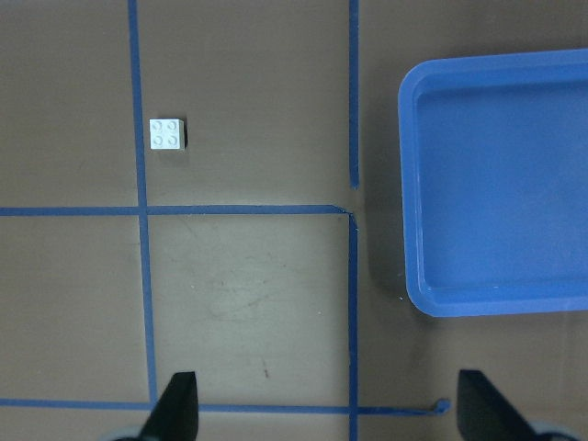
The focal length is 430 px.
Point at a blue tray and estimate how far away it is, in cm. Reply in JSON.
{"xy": [494, 126], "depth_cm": 45.6}
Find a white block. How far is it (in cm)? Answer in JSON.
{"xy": [166, 132], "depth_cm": 46.8}
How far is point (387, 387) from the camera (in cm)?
50.0
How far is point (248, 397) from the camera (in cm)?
51.0
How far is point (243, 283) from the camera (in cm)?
49.3
